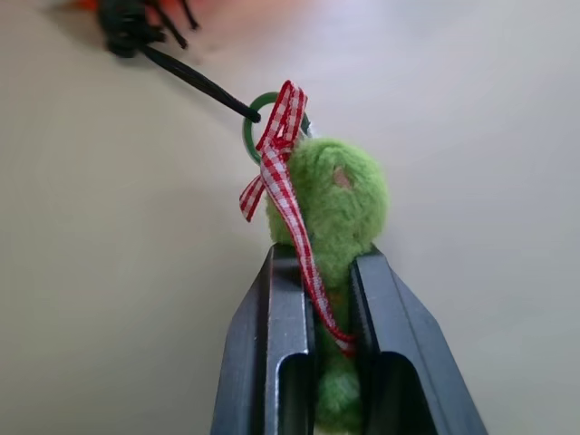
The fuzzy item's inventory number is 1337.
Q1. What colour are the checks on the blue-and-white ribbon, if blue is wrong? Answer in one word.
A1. Red

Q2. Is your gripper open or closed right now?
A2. My gripper is closed on a fuzzy object.

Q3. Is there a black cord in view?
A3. Yes, a black cord is in view.

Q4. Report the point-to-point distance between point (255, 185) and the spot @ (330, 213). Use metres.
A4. 0.021 m.

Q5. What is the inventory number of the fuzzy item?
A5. The fuzzy item's inventory number is 1337.

